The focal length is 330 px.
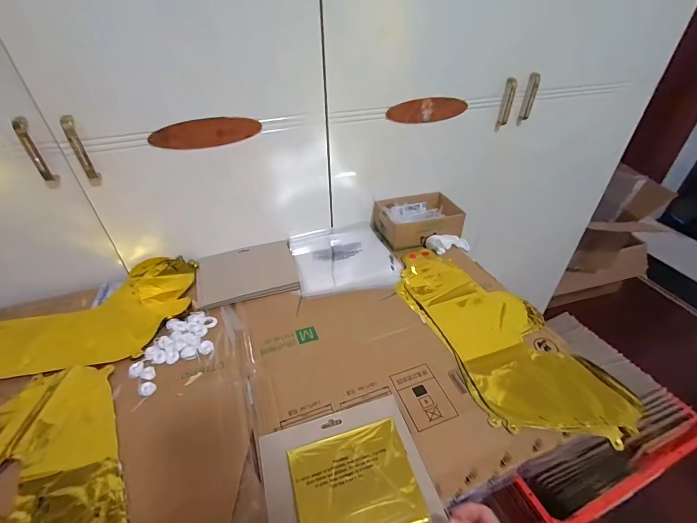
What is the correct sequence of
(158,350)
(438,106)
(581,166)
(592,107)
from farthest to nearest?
1. (581,166)
2. (592,107)
3. (438,106)
4. (158,350)

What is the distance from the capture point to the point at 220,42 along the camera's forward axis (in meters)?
0.629

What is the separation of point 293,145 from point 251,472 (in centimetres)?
59.0

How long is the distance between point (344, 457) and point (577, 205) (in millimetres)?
1112

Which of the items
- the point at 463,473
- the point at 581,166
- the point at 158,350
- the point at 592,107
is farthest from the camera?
the point at 581,166

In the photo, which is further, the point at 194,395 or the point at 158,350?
the point at 158,350

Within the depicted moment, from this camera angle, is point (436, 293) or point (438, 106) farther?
point (438, 106)

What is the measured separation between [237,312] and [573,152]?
1047 millimetres

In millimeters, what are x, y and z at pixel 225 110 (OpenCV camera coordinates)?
(-256, -313, 691)

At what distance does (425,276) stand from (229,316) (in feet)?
1.281

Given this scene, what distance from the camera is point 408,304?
0.632 metres

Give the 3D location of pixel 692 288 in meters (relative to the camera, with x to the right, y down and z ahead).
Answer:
(2.052, 0.163, 1.989)

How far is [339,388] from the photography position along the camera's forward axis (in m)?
0.500

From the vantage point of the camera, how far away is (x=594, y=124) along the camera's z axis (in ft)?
2.987

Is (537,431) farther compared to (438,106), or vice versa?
(438,106)

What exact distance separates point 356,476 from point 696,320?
2.227 m

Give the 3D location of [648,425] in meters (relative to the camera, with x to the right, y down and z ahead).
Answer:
(0.662, 0.363, 0.737)

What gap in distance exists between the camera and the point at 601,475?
0.610m

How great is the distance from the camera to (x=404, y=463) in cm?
41.4

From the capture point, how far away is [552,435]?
44.7 centimetres

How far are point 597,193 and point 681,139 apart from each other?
0.987m

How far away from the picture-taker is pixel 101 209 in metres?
0.629

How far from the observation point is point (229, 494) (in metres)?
0.393
